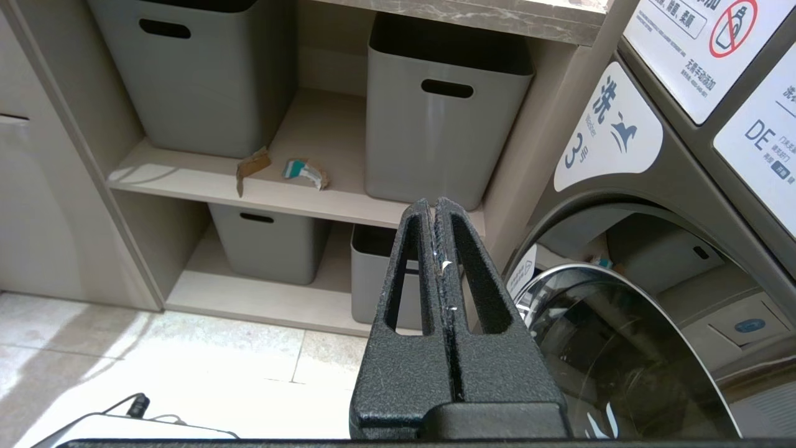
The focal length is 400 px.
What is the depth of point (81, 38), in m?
0.624
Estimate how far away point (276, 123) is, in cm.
87.0
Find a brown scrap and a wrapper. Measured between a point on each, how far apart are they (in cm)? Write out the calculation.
Brown scrap: pixel (250, 167), depth ≈ 77.3 cm
Wrapper: pixel (305, 172), depth ≈ 78.7 cm
Offset across the image ≈ 10.2 cm
Depth offset = 78.7 - 77.3 = 1.4 cm
Straight-line distance = √(offset across the image² + depth offset²) = √(10.2² + 1.4²) = 10.3 cm
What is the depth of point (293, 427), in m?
0.874
